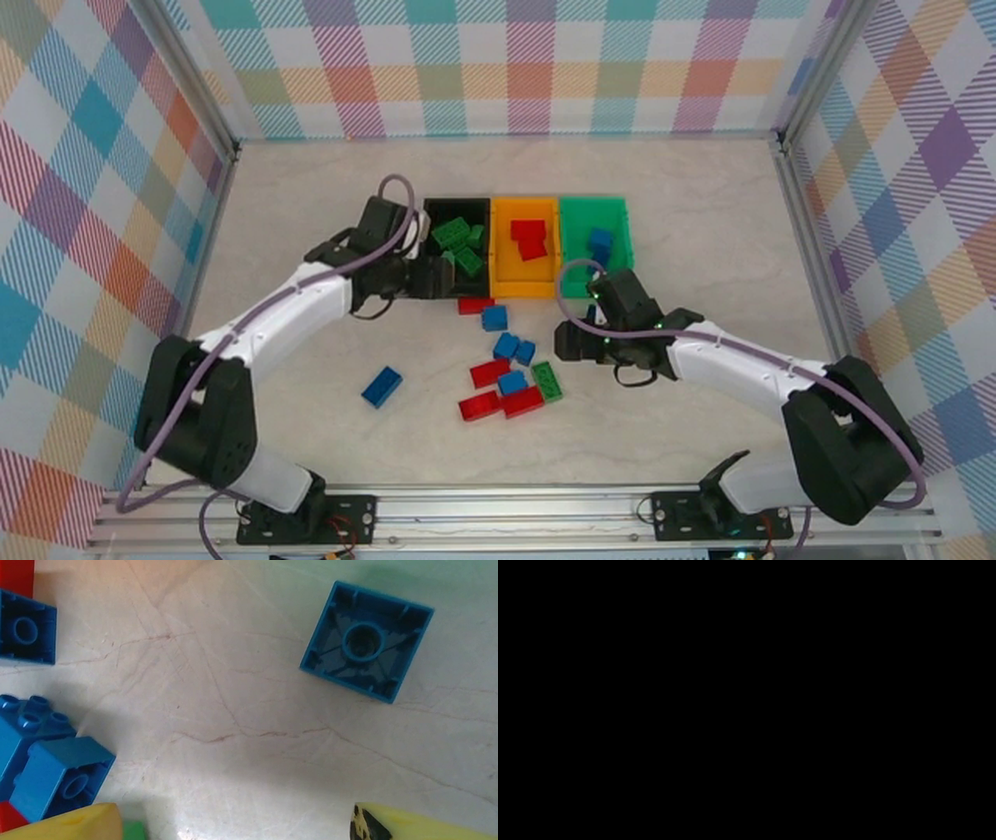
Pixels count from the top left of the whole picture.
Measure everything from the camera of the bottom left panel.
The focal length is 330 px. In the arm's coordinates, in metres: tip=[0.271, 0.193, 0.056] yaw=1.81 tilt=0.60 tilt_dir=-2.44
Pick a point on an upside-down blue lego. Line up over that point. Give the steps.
Upside-down blue lego: at (366, 641)
Going straight down, the gripper lands at: (266, 788)
Offset right in the picture ≈ 0.039 m
Offset up in the picture ≈ 0.055 m
Picture right, in the arm's axes = (cos(yaw), sin(yaw)) = (cos(1.81), sin(1.81)) = (-0.237, 0.972)
Picture up, in the arm's axes = (-sin(yaw), cos(yaw)) = (-0.972, -0.237)
Move = offset right × picture right + offset up × picture up = 0.039 × (-0.237, 0.972) + 0.055 × (-0.972, -0.237) = (-0.063, 0.025) m
New position = tip + move = (0.271, 0.193) + (-0.063, 0.025) = (0.208, 0.218) m
Length of the move = √((-0.063)² + 0.025²) = 0.068 m
Lined up to begin with (within 0.02 m)? 0.068 ≥ 0.02, so no
